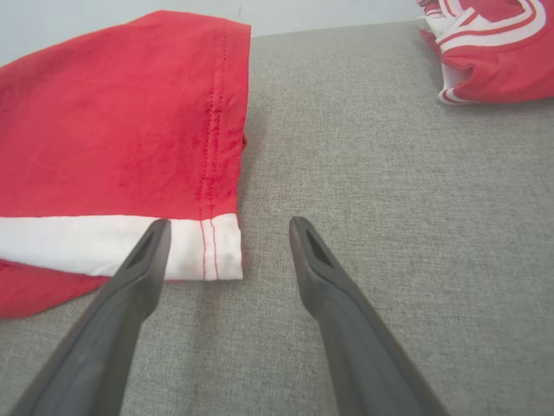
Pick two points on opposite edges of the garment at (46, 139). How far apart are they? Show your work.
Physical size ≈ 14.5 cm
Edges: (32, 54), (73, 296)
Size in pixels = √((73 - 32)² + (296 - 54)²) = 245 px
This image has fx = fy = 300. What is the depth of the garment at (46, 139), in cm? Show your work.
Depth = focal length · physical size / size in pixels = 300 · 14.5 / 245 = 17.8 cm
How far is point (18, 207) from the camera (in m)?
0.16
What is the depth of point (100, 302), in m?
0.08
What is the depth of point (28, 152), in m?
0.17
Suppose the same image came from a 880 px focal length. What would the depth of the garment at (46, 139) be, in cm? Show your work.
Depth = focal length · physical size / size in pixels = 880 · 14.5 / 245 = 52.1 cm
